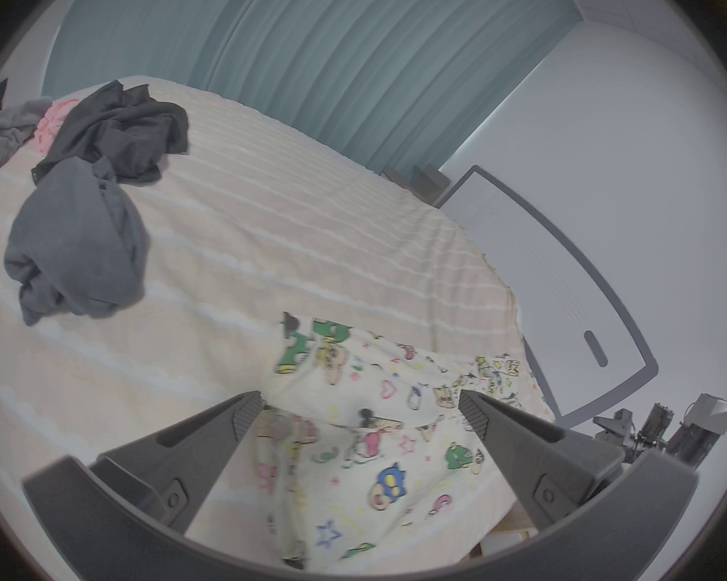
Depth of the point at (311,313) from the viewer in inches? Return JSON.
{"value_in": 10.0}

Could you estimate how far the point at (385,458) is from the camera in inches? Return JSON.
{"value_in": 6.8}

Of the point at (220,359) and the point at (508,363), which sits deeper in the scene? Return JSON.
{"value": "point at (508,363)"}

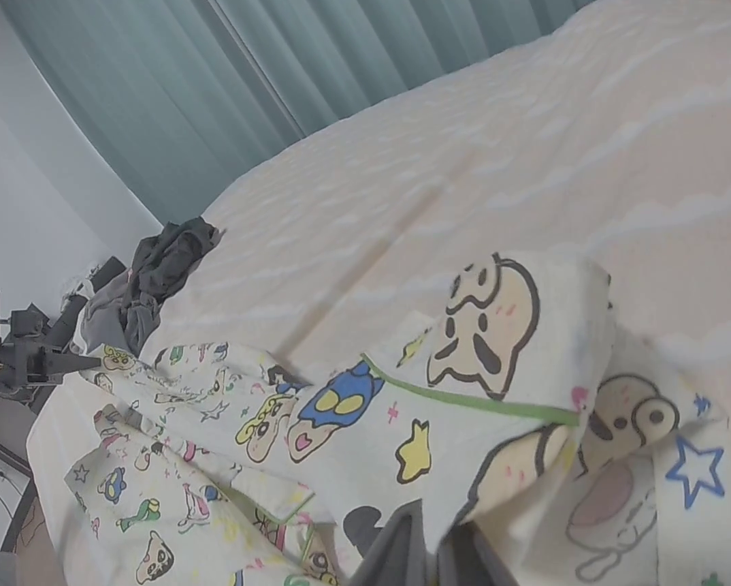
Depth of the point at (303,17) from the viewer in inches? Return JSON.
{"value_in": 51.4}

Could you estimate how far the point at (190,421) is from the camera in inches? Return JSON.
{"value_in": 9.5}

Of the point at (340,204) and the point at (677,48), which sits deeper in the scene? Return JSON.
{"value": "point at (340,204)"}

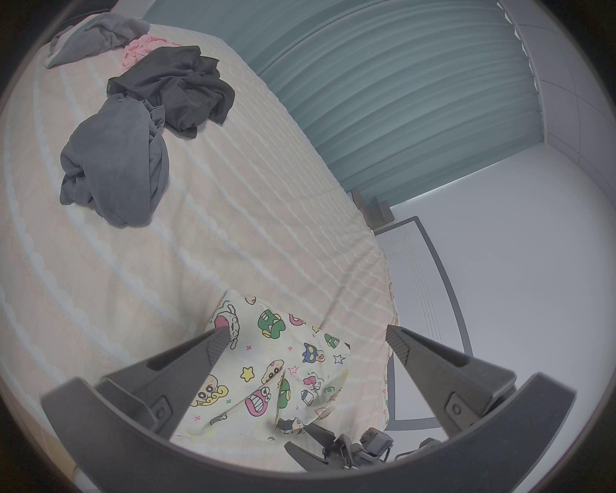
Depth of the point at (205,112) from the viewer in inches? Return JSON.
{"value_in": 10.1}

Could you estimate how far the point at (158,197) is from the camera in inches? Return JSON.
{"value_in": 7.1}

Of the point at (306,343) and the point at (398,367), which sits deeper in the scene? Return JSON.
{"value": "point at (398,367)"}

